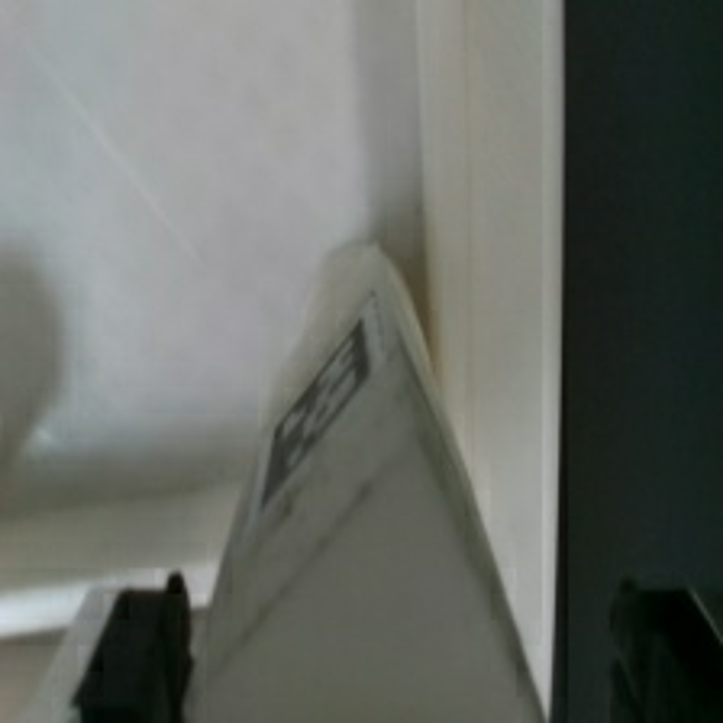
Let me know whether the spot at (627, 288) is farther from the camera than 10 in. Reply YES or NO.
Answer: NO
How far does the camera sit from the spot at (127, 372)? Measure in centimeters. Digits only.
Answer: 14.0
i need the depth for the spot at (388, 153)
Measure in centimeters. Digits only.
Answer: 13.3
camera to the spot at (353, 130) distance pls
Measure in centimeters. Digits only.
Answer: 13.2
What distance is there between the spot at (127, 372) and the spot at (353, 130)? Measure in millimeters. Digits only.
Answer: 72
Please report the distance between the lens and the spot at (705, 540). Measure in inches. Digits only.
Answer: 6.2
